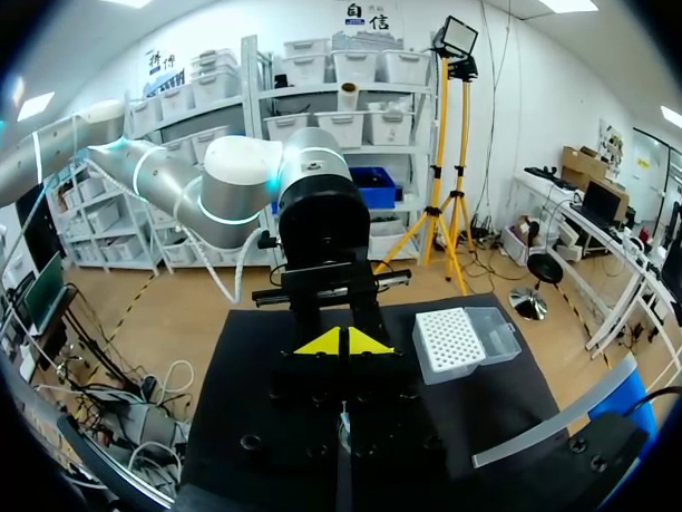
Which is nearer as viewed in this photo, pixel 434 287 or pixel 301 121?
pixel 301 121

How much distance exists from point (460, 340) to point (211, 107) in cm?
176.8

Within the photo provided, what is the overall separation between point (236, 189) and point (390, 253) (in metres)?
1.515

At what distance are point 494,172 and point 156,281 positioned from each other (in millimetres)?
3590

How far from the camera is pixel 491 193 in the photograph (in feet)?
6.711

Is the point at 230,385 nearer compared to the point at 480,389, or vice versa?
the point at 480,389

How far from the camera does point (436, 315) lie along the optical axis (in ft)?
1.361

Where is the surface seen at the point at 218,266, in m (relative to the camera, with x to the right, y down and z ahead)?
(-1.059, 0.095, 1.850)

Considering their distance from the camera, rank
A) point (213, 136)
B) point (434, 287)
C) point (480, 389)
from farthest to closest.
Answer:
point (434, 287) > point (213, 136) > point (480, 389)

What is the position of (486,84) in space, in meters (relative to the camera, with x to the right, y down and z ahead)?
(1.345, -1.574, 1.421)

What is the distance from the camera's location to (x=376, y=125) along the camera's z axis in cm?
127.5

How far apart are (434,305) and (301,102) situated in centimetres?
173.2

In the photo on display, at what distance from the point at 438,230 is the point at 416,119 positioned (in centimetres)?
103.1

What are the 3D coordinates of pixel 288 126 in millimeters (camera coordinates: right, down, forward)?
(-337, -805, 1289)

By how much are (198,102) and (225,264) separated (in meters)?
1.333

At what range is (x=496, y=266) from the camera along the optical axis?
5.965 ft

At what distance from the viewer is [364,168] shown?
1.910 m

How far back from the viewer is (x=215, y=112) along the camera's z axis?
59.53 inches

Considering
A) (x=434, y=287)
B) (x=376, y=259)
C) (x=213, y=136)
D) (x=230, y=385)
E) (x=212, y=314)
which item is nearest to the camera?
(x=230, y=385)

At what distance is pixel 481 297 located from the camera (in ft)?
1.721

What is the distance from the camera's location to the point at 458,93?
4.922ft

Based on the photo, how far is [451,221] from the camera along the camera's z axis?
1.712 m

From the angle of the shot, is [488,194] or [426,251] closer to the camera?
[426,251]
